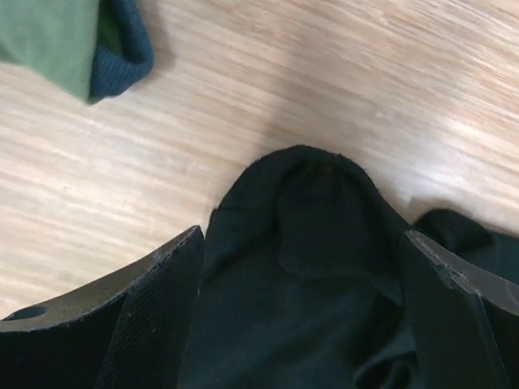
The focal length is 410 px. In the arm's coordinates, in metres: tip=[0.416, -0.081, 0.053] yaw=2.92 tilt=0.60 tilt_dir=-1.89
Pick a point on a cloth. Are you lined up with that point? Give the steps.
Cloth: at (63, 21)
Spot straight below the gripper: (301, 212)
Gap right in the image ≈ -0.075 m
Gap up in the image ≈ 0.073 m
Image right, in the arm's axes = (cos(yaw), sin(yaw)) = (cos(2.92), sin(2.92)) = (-0.976, 0.220)
Image up, in the arm's axes = (-sin(yaw), cos(yaw)) = (-0.220, -0.976)
Move = gap right · image right + gap up · image up = -0.075 · (-0.976, 0.220) + 0.073 · (-0.220, -0.976) = (0.057, -0.088) m
Target = tip + move = (0.416, -0.081) + (0.057, -0.088) = (0.473, -0.169) m
Distance to move = √(0.057² + (-0.088)²) = 0.105 m
Lined up (within 0.02 m)? 0.105 ≥ 0.02, so no
